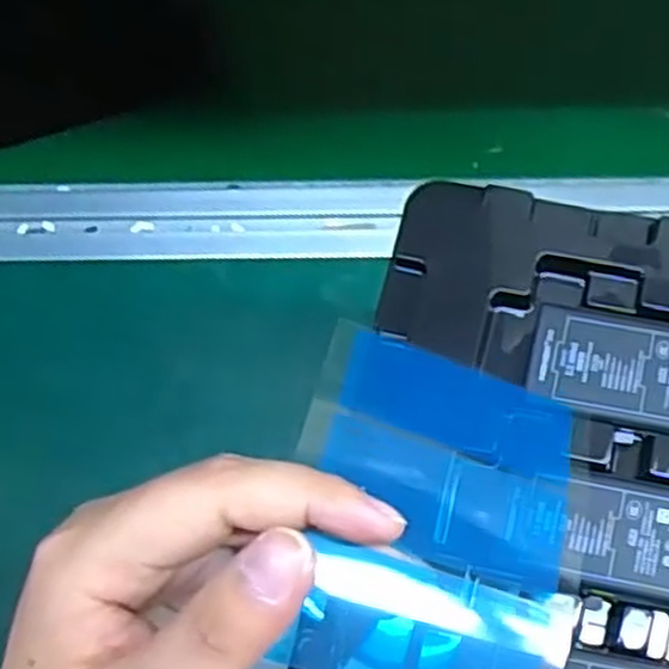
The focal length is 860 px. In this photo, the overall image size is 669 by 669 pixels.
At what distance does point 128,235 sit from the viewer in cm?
51.2

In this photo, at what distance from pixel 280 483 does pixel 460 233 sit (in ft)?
0.417

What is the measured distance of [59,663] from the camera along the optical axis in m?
0.202

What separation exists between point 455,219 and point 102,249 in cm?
25.9

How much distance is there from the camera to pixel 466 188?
30.5 cm

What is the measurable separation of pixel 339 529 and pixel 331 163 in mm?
575

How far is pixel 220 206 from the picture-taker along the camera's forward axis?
0.509 meters

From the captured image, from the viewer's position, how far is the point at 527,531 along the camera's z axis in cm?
26.5

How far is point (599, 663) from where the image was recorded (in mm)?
245

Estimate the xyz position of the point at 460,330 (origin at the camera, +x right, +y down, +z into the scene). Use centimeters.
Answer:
(4.3, -0.1, 28.8)

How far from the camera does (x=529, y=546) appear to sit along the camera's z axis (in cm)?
26.3

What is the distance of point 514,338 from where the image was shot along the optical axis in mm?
286

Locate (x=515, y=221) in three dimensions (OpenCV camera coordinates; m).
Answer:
(0.063, -0.037, 0.298)

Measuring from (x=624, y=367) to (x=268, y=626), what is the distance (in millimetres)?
153

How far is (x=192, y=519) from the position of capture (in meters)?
0.203

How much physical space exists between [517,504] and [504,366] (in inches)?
1.84

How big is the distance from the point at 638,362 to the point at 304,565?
14.6 cm

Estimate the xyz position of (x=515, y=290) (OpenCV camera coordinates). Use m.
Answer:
(0.062, -0.014, 0.290)
